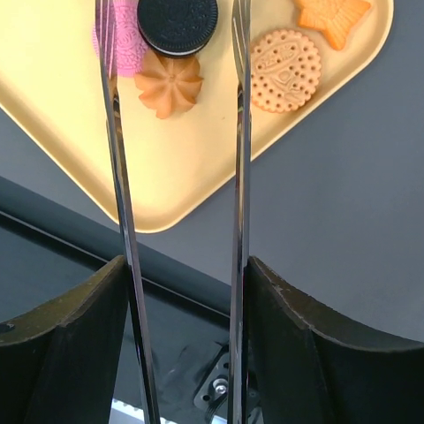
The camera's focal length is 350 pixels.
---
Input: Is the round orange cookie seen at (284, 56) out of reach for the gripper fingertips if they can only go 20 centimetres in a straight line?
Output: no
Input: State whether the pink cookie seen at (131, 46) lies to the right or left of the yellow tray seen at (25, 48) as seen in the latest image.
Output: right
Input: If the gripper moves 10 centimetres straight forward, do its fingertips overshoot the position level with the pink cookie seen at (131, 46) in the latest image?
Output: no
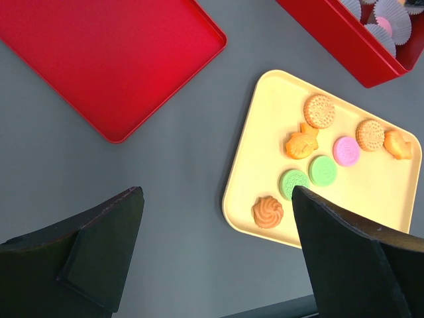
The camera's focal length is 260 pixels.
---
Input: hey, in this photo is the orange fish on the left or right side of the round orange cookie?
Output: right
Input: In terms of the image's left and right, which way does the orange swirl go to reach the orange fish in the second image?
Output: right
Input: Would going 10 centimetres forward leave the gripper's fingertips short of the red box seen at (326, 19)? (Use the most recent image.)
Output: yes
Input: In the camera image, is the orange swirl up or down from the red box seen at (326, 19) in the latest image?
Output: down
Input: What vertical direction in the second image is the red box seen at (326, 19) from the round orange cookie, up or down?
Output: up
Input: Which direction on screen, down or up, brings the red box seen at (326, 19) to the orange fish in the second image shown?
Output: down
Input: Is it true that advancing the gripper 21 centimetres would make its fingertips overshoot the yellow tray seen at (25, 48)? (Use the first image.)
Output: yes
